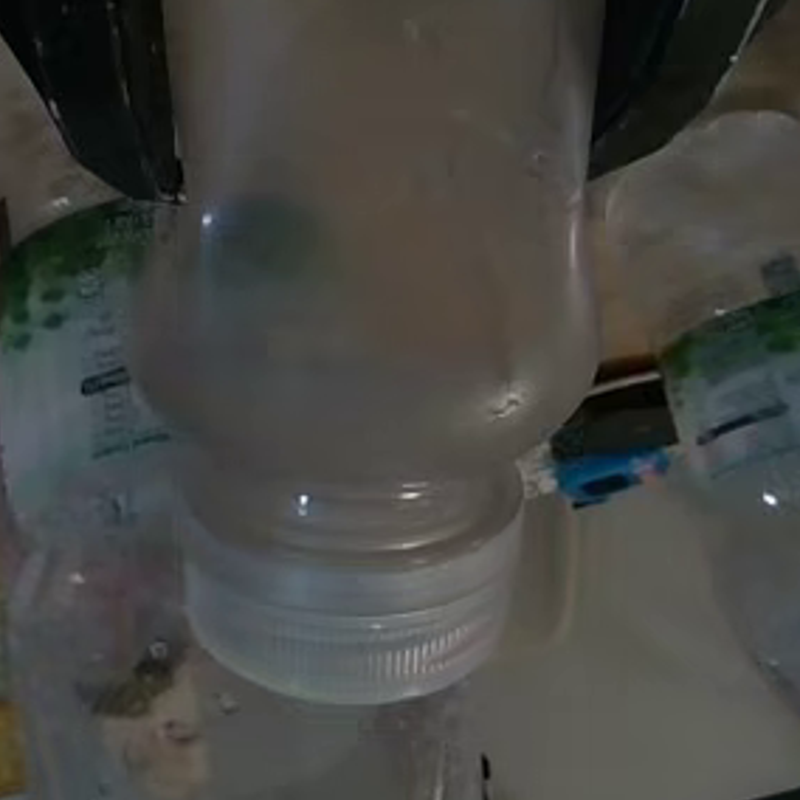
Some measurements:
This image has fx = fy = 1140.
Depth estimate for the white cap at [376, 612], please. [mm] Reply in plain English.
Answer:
From the viewpoint of this photo, the white cap at [376, 612] is 89 mm away.
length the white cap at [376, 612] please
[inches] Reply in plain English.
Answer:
The length of the white cap at [376, 612] is about 1.1 in.
